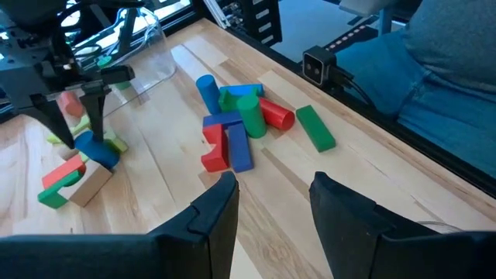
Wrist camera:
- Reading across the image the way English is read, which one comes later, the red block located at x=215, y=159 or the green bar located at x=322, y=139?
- The green bar
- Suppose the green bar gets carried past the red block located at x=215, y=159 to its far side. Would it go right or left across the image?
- Left
